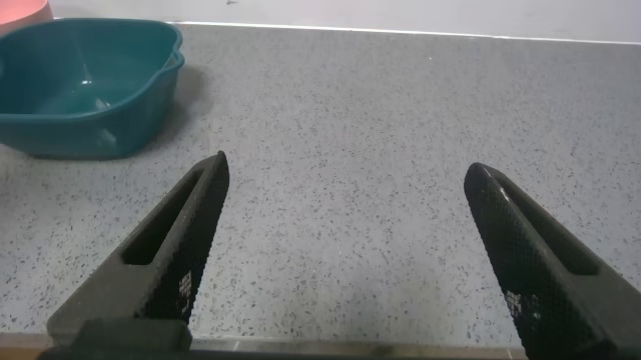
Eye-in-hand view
1. Say how much deeper point (526,19) sits than point (249,98).
(A) 0.085 m (B) 0.145 m
(B)
2. Say how much deeper point (262,82) sits than point (103,298).
(A) 0.715 m (B) 0.405 m
(B)
3. Say how much deeper point (504,268) sits than point (577,335).
(A) 0.017 m (B) 0.028 m
(B)
4. is point (594,112) closer than 1 m to the camera
(A) Yes (B) No
(A)
5. What's the distance between point (262,82) and point (577,335)?
(A) 0.462 m (B) 0.258 m
(A)
